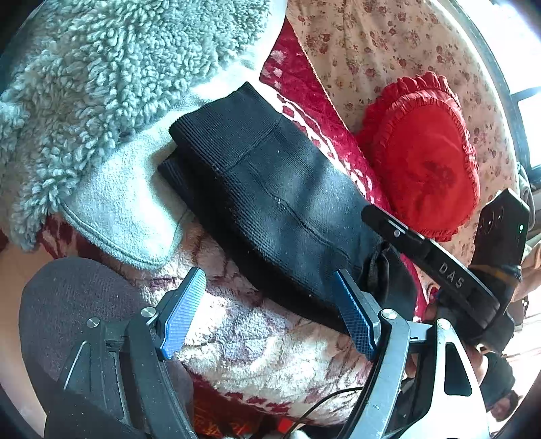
Operator: Tell me the distance from the viewpoint to point (137,100).
Robot: Around 10.0cm.
Operator: Tell me the distance from the viewpoint to point (136,323).
Robot: Around 6.2cm.
Operator: Tell me the distance from the viewpoint to point (390,173).
Robot: Around 38.8cm.
